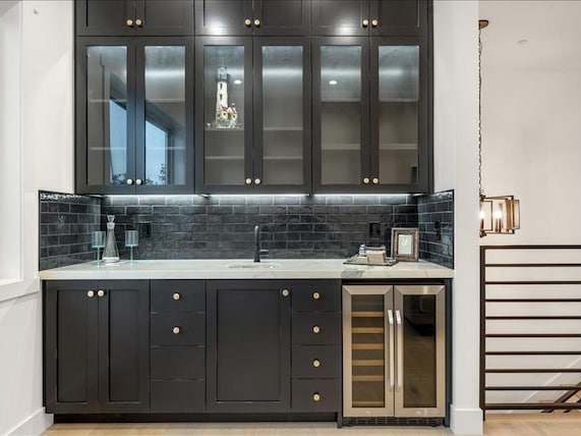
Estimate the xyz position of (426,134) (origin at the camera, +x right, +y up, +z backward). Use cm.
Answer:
(89, 54, -274)

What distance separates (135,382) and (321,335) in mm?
1110

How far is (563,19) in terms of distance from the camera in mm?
3097

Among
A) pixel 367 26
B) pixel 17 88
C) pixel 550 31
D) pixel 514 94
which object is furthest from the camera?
pixel 514 94

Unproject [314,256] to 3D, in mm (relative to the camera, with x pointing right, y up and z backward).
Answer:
(182, -283, -3135)

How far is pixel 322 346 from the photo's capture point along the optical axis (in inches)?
96.7

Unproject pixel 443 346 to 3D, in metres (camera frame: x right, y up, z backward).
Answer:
(0.88, -0.74, -2.42)

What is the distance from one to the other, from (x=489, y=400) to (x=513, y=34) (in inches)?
135

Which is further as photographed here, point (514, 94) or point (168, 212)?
point (514, 94)

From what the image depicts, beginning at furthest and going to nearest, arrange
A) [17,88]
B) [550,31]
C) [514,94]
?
1. [514,94]
2. [550,31]
3. [17,88]

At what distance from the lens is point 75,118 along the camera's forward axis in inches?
110

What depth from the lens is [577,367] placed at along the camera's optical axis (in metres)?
4.18

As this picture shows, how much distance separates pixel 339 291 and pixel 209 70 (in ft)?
5.44

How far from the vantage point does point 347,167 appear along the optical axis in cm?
280

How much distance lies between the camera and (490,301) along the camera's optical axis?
270 centimetres

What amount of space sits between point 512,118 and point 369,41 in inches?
82.8

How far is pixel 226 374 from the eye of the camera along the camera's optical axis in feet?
8.11

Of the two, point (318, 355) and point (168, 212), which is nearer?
point (318, 355)

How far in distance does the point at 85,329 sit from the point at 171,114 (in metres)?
1.42

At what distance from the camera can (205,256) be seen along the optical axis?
3.15 meters

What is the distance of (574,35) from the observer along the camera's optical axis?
336cm

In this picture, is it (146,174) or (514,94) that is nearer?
(146,174)

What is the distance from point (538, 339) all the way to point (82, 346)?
400 centimetres
